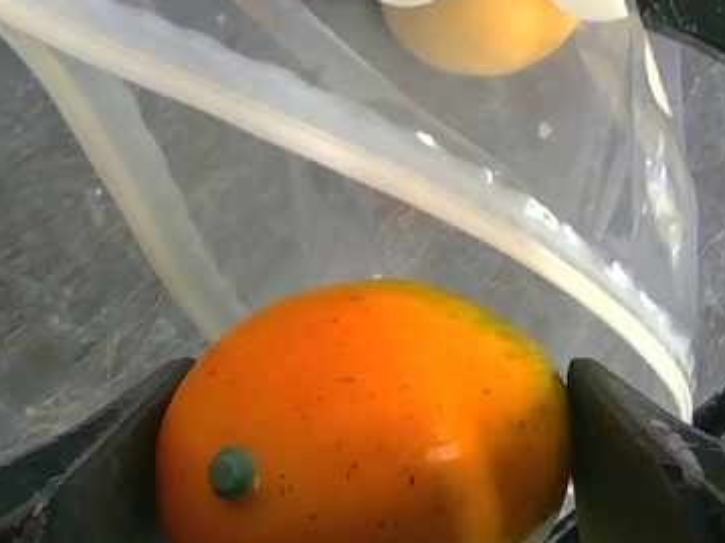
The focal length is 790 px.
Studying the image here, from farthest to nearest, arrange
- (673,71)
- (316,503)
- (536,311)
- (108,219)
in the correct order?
(673,71), (536,311), (108,219), (316,503)

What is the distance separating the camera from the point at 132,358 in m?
0.223

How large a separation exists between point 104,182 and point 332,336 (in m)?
0.129

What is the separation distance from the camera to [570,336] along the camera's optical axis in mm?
318

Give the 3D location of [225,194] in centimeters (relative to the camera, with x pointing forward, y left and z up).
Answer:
(23.7, 4.1, 2.3)

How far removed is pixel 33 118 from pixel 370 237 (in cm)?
10.9

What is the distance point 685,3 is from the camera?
0.797ft

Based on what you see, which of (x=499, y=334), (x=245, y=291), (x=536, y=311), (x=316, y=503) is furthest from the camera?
(x=536, y=311)

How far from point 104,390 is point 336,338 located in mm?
129

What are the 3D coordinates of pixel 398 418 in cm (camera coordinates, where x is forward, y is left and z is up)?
(10.6, -0.5, -2.0)

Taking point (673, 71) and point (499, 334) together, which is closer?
point (499, 334)

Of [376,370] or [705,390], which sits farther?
[705,390]

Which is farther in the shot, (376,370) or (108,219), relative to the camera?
(108,219)

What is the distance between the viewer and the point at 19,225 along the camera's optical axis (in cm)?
20.7

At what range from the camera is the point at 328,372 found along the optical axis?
0.109 metres

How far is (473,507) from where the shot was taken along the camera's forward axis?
106mm

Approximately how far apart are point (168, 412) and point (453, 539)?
44 millimetres

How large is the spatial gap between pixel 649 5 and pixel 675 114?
11.4 cm

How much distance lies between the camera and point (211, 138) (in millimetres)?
235

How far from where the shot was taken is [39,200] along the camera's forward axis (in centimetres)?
21.0

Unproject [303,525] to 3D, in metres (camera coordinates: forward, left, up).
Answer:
(0.102, 0.008, -0.033)

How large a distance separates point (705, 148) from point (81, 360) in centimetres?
29.3

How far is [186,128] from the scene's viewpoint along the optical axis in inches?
9.08
